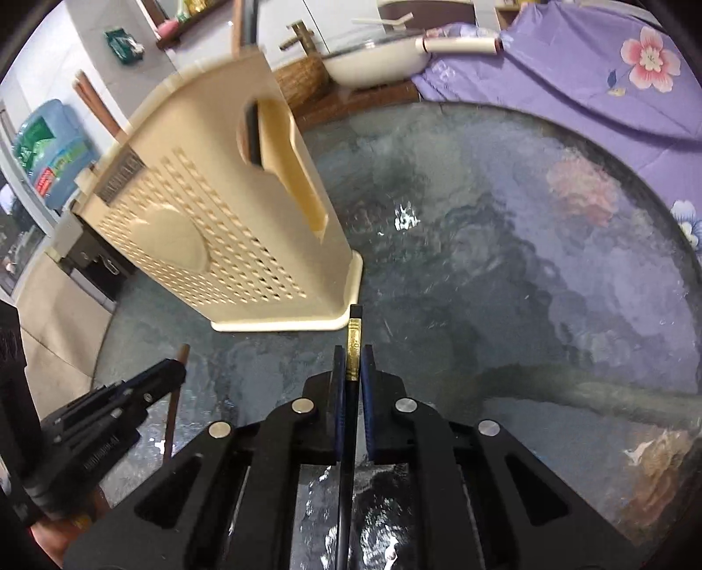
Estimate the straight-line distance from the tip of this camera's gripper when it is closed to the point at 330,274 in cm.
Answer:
5.3

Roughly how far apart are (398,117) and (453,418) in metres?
0.409

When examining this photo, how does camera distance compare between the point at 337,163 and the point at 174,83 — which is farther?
the point at 337,163

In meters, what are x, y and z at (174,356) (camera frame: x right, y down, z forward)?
(-0.169, 0.071, 0.214)

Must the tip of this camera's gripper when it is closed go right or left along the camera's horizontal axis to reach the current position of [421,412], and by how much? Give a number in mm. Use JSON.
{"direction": "right", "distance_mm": 21}

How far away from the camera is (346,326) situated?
6.56 inches

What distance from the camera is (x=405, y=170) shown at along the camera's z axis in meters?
0.253

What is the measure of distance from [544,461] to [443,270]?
0.130 meters

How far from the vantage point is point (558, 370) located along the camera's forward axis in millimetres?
102

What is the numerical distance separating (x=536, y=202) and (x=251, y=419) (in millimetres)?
259

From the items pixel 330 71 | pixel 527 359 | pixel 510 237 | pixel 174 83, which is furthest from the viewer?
pixel 330 71

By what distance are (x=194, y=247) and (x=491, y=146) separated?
285 millimetres

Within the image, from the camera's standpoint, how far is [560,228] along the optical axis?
0.147 meters

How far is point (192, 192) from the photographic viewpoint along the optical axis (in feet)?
0.277

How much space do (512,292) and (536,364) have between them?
4.6 cm

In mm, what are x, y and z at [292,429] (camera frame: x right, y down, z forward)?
(-17, 42, 69)

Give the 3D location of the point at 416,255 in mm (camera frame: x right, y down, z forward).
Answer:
(46, -19, 182)

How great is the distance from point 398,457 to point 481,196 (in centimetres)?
19.9

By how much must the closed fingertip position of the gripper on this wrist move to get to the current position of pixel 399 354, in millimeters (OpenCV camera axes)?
(26, 3, 15)

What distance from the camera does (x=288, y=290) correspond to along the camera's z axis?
0.141 m

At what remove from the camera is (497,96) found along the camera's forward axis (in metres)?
0.398

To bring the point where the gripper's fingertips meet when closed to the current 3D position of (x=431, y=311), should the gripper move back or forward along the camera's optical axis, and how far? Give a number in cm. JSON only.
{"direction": "forward", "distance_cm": 2.3}

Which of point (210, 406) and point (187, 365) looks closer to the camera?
point (210, 406)

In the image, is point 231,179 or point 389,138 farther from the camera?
point 389,138

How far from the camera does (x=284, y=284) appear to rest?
0.137 metres

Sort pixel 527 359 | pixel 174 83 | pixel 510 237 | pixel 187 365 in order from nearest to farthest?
pixel 174 83, pixel 527 359, pixel 510 237, pixel 187 365

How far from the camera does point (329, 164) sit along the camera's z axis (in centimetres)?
32.4
